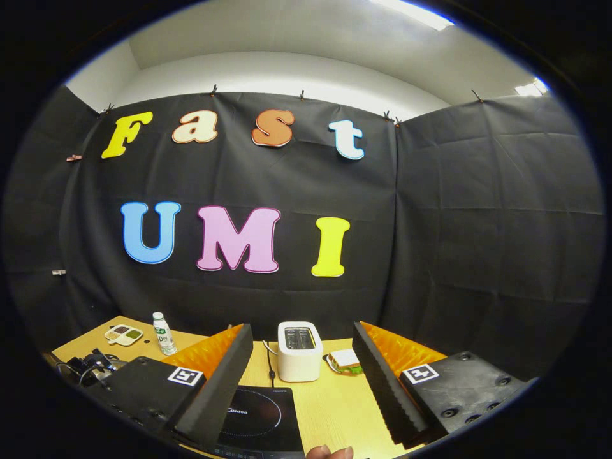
Where along the depth axis is the spot at (347, 361), counting from the camera?

From where the picture was taken, the spot at (347, 361) is about 511 mm away.

Report the point-to-point distance between pixel (189, 96) and pixel (173, 252).

The Euclidean distance from pixel (189, 96) to pixel (173, 252) measures 1001 mm.

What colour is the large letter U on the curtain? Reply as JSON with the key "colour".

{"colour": "blue"}

Length of the straight line joining pixel (285, 81) and the spot at (347, 361)?

The straight-line distance between pixel (285, 81) and the spot at (347, 361) is 1727 mm.

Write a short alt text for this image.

Wide-angle view of a gripper over a tabletop, facing a black curtain decorated with bright letters.

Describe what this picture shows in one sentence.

A fisheye view shows a gripper's two jaws in front of a light wooden table holding a white appliance, a bottle and a black cooktop, with colourful letters on a dark curtain behind.

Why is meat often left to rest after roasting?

Resting helps the meat hold on to its juices when it is cut.

